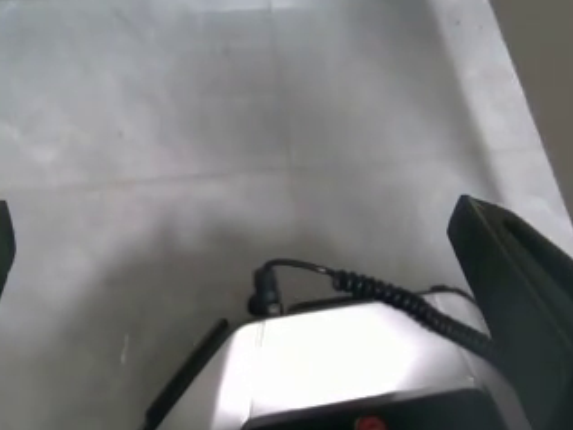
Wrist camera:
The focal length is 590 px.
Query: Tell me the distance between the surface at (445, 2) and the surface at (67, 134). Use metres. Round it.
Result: Close to 0.62 m.
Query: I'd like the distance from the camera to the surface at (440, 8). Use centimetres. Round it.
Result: 98 cm, roughly.
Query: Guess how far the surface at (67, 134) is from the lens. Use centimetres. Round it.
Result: Somewhere near 78 cm.
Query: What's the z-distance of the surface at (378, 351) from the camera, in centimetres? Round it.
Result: Its depth is about 58 cm.
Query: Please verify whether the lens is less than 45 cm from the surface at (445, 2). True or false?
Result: False.
